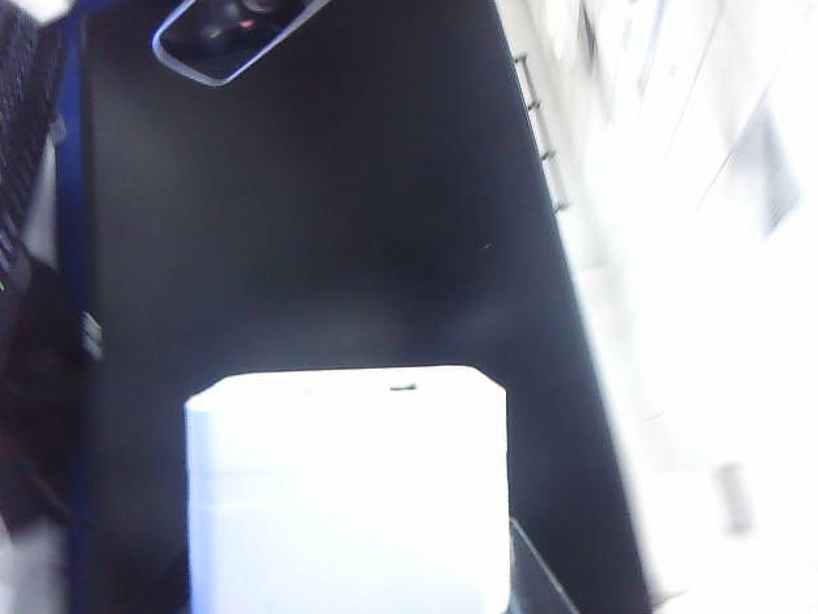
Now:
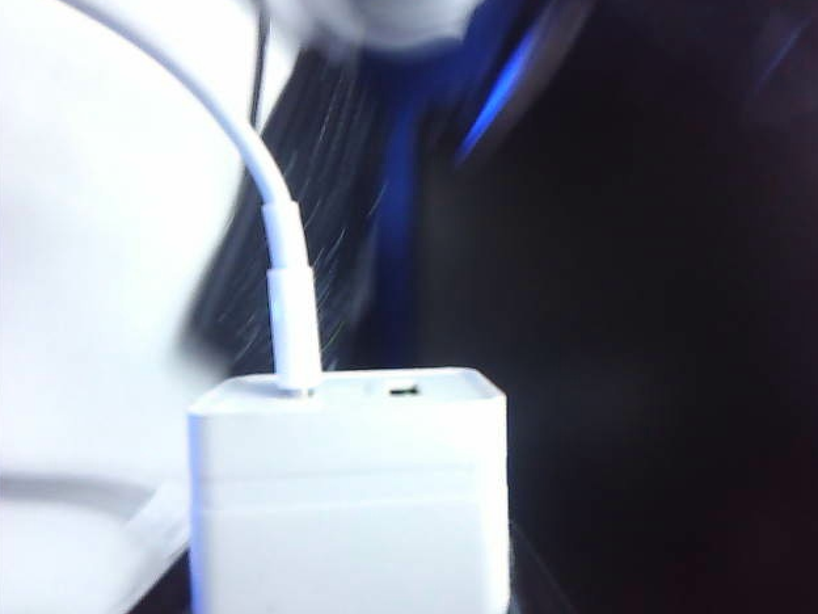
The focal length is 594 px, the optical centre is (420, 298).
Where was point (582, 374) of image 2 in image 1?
[271, 276]
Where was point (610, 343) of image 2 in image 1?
[294, 244]
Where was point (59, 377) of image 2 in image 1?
out of view
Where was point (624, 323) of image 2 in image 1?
[305, 225]
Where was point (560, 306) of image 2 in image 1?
[248, 215]
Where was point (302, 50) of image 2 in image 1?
out of view
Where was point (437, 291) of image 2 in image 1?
[126, 214]
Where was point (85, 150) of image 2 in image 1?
out of view
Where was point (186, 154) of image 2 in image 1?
out of view
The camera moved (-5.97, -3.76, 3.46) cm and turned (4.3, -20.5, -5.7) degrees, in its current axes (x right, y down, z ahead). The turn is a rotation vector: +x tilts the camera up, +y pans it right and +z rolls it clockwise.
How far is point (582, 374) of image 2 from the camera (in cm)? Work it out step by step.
In image 1: (271, 276)
Lens distortion: small
Without the rotation = (271, 276) rotated by (-4.3, 20.5, 5.7) degrees = (487, 317)
Parallax in x = 487 - 582 = -95 px
Pixels from centre = 487 - 420 = 67 px
Depth = (focal length * move right - pixels from centre * move ahead) / parallax = (594 * (-5.97) - 67 * 3.46) / (-95) = (-3546.18 - 231.82) / (-95) = -3778 / (-95) = 39.8 cm
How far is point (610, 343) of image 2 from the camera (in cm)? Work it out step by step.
In image 1: (294, 244)
Lens distortion: small
Without the rotation = (294, 244) rotated by (-4.3, 20.5, 5.7) degrees = (513, 288)
Parallax in x = 513 - 610 = -97 px
Pixels from centre = 513 - 420 = 93 px
Depth = (focal length * move right - pixels from centre * move ahead) / parallax = (594 * (-5.97) - 93 * 3.46) / (-97) = (-3546.18 - 321.78) / (-97) = -3867.96 / (-97) = 39.9 cm
